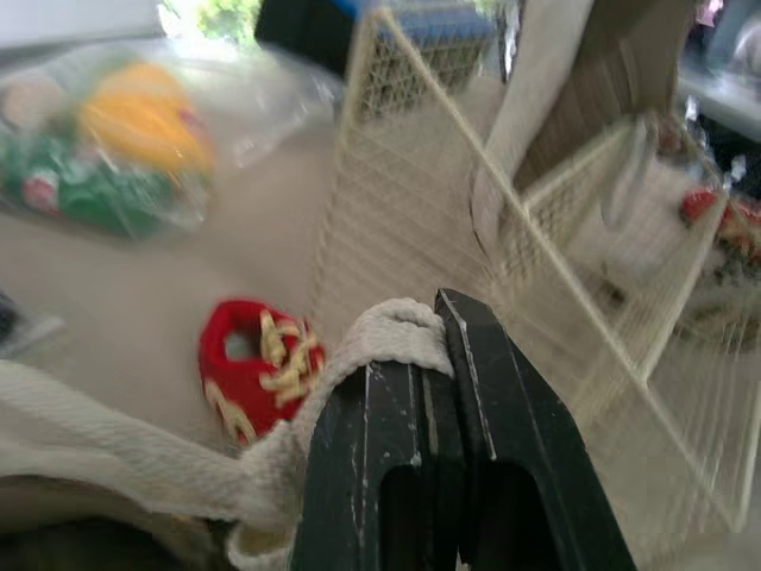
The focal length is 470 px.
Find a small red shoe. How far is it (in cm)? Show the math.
Pixel: (257, 389)
Edge pixels: (205, 393), (308, 327)
Size in the image = √((308 - 205)² + (393 - 327)²) = 122 px
Actual size ≈ 7.4 cm
Depth = focal length · actual size / size in the image = 470 · 7.4 / 122 = 28.5 cm
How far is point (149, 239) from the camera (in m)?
0.343
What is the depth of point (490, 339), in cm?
7.2
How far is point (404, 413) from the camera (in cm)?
6.1
